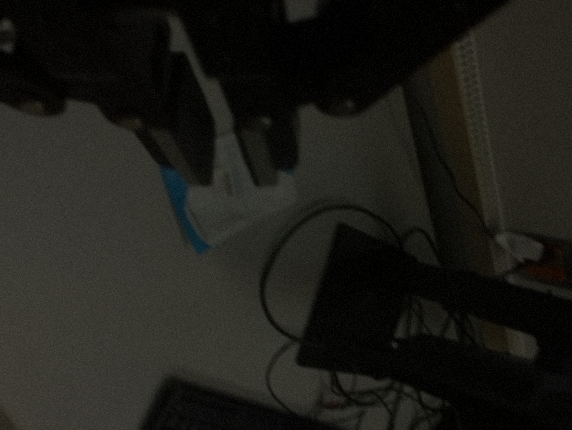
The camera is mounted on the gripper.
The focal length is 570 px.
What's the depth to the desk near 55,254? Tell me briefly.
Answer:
Estimated at 25.3 inches.
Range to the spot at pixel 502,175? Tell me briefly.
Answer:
Depth: 41.6 inches.
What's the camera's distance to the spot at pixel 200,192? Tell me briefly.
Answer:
29.2 inches.
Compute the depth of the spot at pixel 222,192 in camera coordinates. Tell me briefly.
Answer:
Estimated at 30.2 inches.
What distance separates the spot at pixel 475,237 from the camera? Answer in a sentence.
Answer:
It's about 43.5 inches away.
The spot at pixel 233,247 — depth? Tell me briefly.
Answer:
32.0 inches from the camera.
